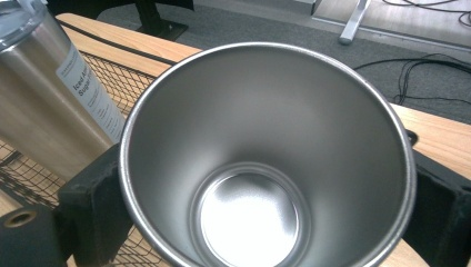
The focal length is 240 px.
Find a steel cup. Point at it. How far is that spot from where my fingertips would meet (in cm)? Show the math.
Where the fingertips would meet: pixel (254, 147), depth ≈ 11.2 cm
Steel cup: pixel (267, 161), depth ≈ 11.4 cm
Forward = object depth - fingertip depth = 11.4 - 11.2 = 0.2 cm
Right of the fingertips ≈ 0.6 cm
Down from the fingertips ≈ 0.7 cm
Total distance = √(forward² + right² + down²) = √(0.2² + 0.6² + 0.7²) = 0.9 cm
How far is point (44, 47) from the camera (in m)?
0.160
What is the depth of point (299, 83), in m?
0.090
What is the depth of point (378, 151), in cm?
7.5
